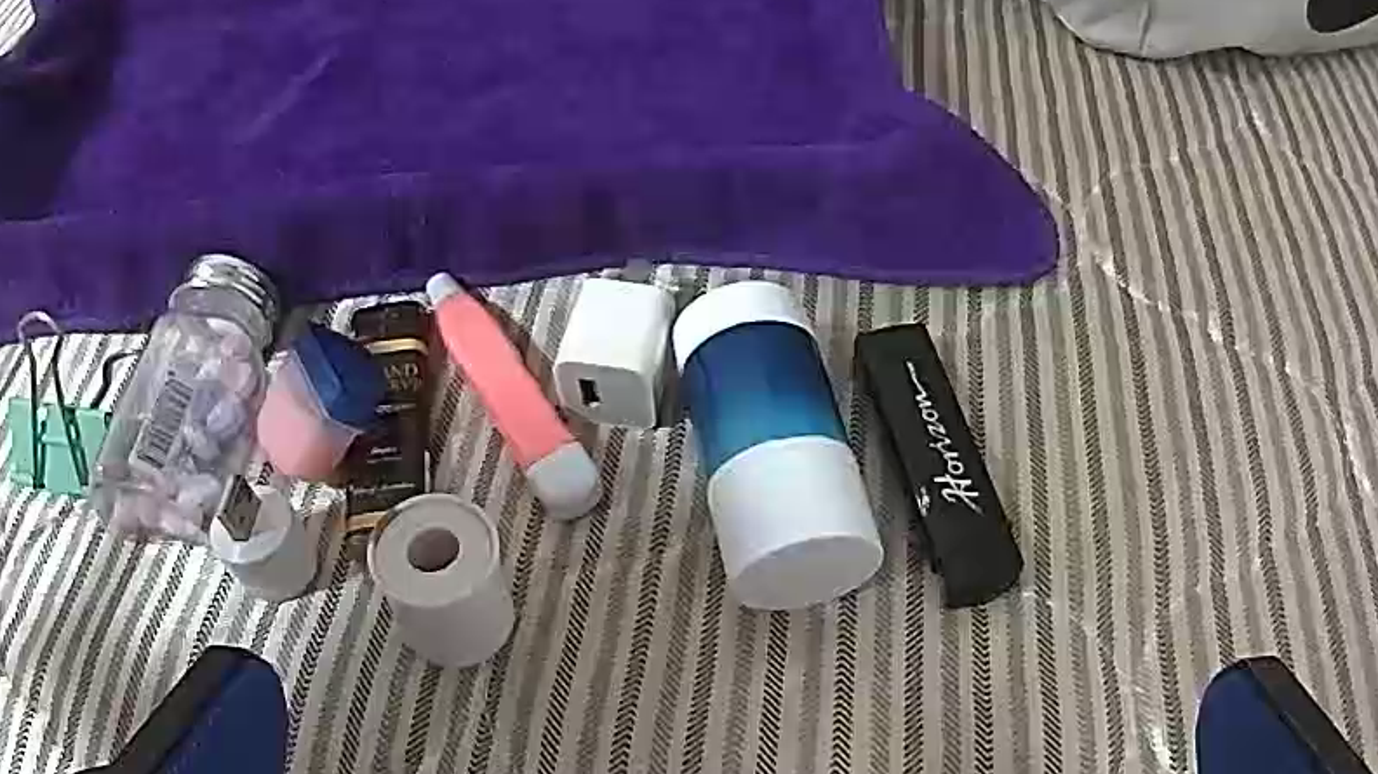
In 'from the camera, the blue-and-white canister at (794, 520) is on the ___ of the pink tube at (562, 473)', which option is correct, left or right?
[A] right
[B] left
A
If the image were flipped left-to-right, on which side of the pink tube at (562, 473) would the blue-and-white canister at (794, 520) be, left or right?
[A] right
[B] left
B
